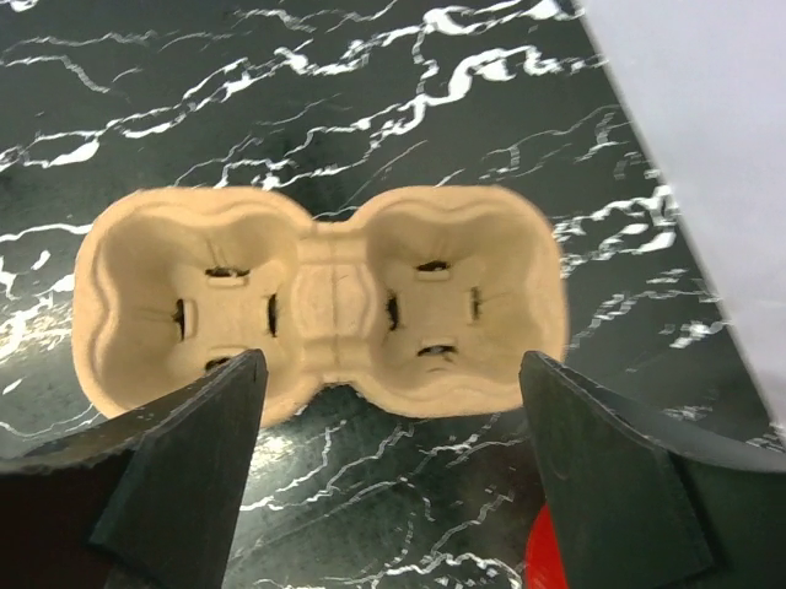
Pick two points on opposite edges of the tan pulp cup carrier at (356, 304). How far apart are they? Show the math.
Physical size ≈ 21.6 cm
Edges: (74, 306), (565, 304)
Size in the image = √((565 - 74)² + (306 - 304)²) = 491 px
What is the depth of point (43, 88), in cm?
27.6
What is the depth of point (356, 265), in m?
0.214
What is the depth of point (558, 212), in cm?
31.1
